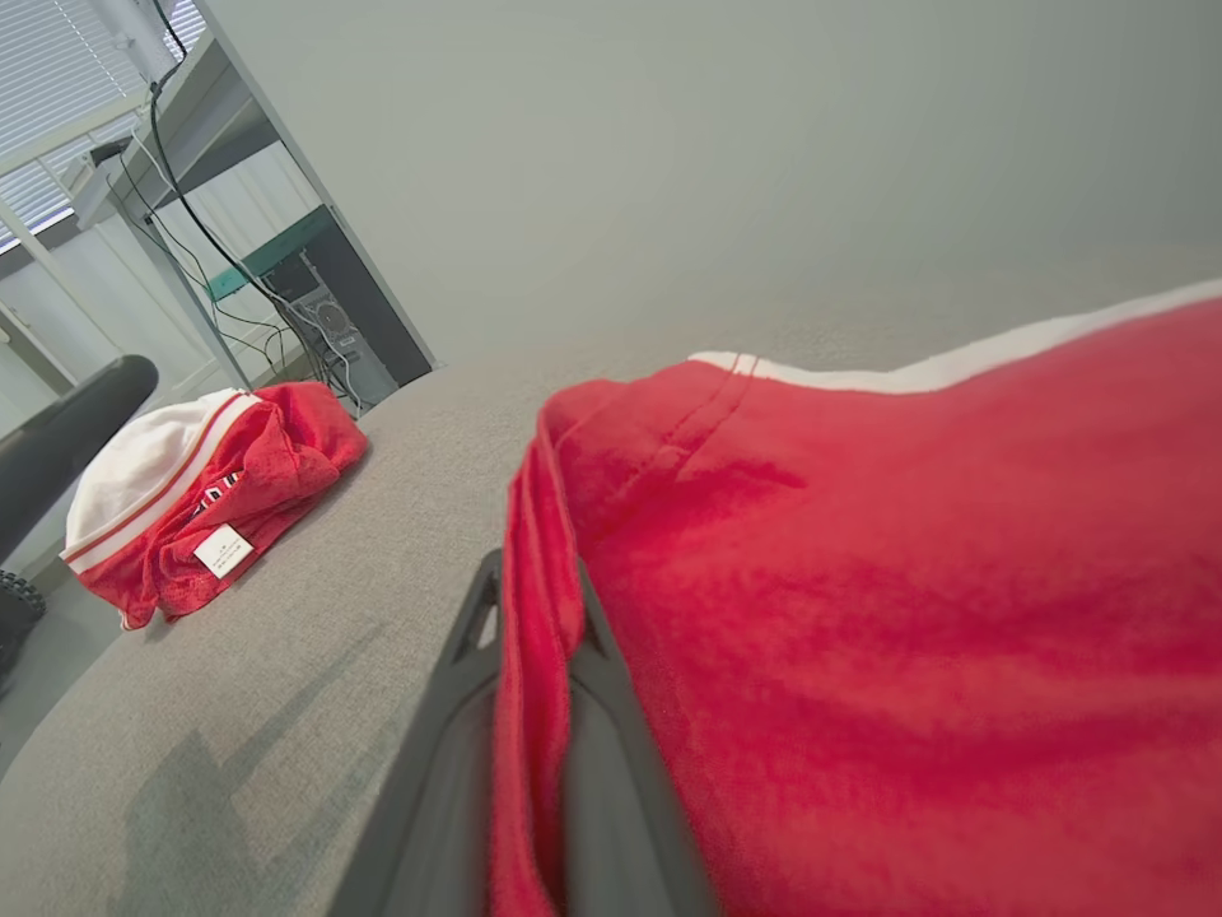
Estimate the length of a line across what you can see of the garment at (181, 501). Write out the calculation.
Physical span ≈ 18.9 cm
Opposite edges: (87, 586), (315, 382)
Span in the image = √((315 - 87)² + (586 - 382)²) = 306 px
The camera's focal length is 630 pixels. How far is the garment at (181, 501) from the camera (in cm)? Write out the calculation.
Depth = focal length · physical span / span in the image = 630 · 18.9 / 306 = 38.9 cm
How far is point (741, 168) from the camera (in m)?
0.550
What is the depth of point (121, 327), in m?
2.290
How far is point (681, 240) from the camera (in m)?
0.630
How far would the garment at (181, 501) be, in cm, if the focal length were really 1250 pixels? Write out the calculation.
Depth = focal length · physical span / span in the image = 1250 · 18.9 / 306 = 77.2 cm
